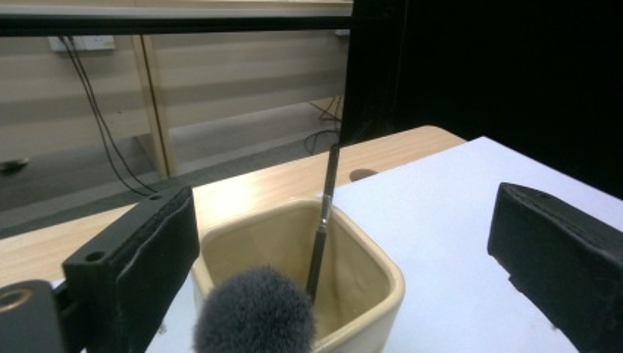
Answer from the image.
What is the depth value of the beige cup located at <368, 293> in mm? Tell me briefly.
Roughly 166 millimeters from the viewpoint.
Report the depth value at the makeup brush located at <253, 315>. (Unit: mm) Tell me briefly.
Maybe 81 millimeters.
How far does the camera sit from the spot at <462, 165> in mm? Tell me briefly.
Looks like 452 millimeters.
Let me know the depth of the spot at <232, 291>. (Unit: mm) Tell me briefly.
Looks like 87 millimeters.
